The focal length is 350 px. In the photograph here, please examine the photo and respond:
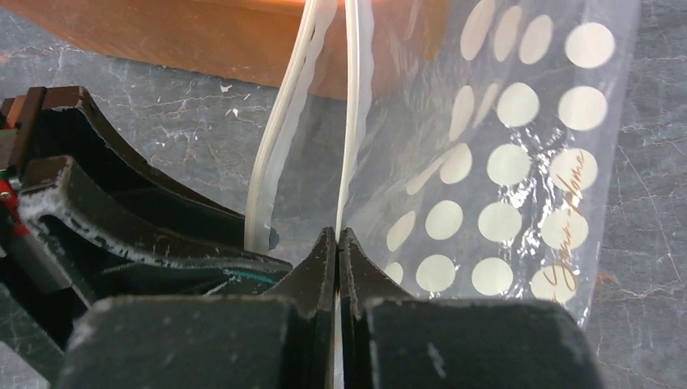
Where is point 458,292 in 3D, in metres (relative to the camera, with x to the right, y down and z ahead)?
(0.091, 0.076, 0.274)

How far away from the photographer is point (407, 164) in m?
0.30

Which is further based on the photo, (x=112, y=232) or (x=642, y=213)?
(x=642, y=213)

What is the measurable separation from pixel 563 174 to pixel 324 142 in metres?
0.20

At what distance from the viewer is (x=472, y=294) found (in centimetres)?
27.2

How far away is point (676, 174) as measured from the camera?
0.28 metres

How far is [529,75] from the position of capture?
0.29m

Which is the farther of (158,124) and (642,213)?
(158,124)

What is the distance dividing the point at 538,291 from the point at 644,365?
9.2 centimetres

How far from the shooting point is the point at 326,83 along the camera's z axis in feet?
1.01

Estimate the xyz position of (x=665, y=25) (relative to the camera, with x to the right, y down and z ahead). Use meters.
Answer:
(0.270, -0.142, 0.290)

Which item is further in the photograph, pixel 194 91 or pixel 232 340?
pixel 194 91

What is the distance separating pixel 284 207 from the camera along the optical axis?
0.980ft

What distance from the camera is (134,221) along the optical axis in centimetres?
12.2

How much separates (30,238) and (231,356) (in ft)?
0.36

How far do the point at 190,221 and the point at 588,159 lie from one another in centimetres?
29.8

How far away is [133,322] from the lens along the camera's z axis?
0.03 m

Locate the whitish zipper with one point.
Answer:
(350, 121)
